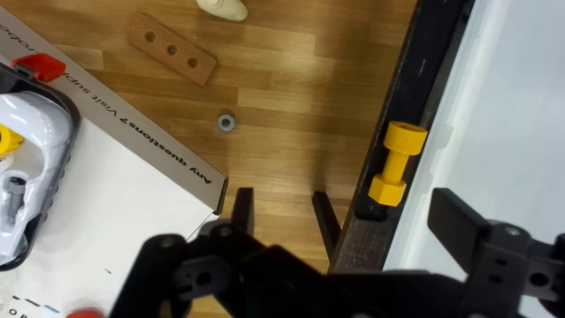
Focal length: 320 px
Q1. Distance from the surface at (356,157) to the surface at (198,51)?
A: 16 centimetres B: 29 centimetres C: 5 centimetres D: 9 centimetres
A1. B

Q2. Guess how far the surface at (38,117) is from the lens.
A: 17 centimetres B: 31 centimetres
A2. B

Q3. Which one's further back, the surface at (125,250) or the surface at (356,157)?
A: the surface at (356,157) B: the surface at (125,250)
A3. A

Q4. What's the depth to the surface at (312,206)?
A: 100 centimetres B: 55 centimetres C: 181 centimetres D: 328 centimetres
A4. B

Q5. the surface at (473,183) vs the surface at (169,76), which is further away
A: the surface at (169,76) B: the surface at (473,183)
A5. A

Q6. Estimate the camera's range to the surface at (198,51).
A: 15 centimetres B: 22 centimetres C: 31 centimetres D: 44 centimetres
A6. D

